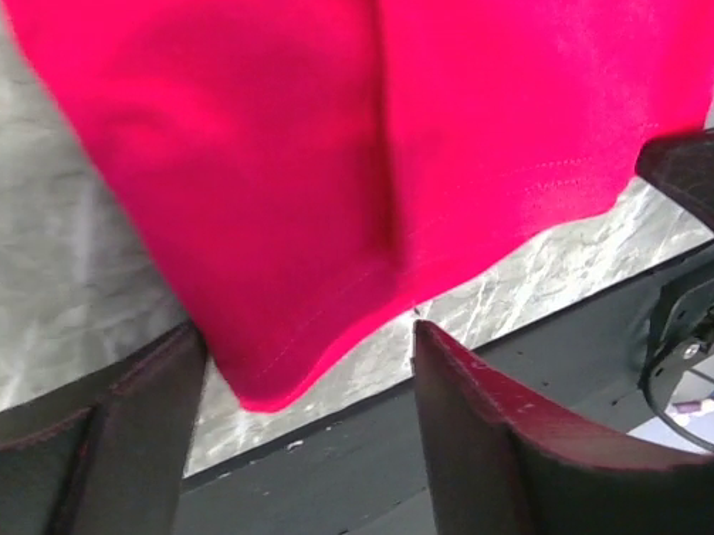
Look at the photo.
> Which sits further from the lens, the point at x=622, y=332 or the point at x=0, y=155?
the point at x=622, y=332
> Distance of the point at x=706, y=91 from the lens?
7.4in
> Looking at this photo, what's the depth of the point at x=528, y=222?
6.9in
> Measure the point at x=706, y=91 to the point at x=280, y=20, straight line.
5.9in
> Is the point at x=280, y=20 nearer to the camera than the point at x=430, y=328, or the other way round?
the point at x=280, y=20
> how far away is the point at x=415, y=308 from the camera in this shot
7.5in
> In the actual world, the point at x=622, y=332 is how far from the point at x=0, y=155?
10.8in
> Distance, the point at x=415, y=308 to the point at x=430, y=328?
2.1in
